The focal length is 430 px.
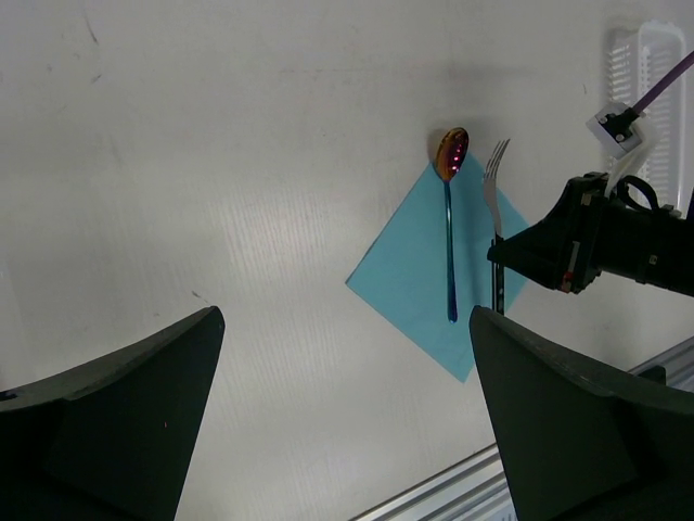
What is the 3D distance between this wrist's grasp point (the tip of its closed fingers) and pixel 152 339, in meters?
0.063

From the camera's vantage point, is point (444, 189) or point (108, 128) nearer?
point (108, 128)

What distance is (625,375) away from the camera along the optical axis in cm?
8.8

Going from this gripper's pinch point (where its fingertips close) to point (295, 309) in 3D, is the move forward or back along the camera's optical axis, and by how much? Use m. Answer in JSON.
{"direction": "forward", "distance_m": 0.240}

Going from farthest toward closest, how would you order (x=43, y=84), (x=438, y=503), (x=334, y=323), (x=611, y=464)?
(x=438, y=503) → (x=334, y=323) → (x=43, y=84) → (x=611, y=464)

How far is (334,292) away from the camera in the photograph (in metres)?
0.405

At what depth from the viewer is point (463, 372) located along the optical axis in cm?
48.9

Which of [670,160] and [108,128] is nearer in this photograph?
[108,128]

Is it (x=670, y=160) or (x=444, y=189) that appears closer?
(x=444, y=189)

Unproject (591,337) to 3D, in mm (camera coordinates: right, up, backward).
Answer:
(340, -97, -591)

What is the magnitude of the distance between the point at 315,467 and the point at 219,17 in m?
0.408

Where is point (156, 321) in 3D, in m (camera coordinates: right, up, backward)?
(-0.153, -0.043, -0.338)

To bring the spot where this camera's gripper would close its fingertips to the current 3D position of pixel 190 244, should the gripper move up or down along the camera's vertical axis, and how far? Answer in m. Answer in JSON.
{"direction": "up", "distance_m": 0.036}

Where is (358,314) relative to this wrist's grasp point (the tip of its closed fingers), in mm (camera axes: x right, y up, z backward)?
(11, -29, -269)

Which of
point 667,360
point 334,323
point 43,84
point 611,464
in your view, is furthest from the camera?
point 667,360

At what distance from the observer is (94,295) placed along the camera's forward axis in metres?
0.316

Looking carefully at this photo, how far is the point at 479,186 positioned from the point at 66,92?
0.388 m

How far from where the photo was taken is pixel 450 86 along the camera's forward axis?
44.2cm

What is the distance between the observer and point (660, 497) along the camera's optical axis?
0.061m

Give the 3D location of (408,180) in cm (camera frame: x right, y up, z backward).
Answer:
(6.0, 8.7, -42.9)

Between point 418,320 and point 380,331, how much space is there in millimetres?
47

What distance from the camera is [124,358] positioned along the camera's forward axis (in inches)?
3.77

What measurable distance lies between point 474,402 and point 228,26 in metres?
0.460

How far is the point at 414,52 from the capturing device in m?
0.420

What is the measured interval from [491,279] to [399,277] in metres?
0.126

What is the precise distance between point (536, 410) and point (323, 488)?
1.247ft

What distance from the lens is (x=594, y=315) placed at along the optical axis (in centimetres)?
59.0
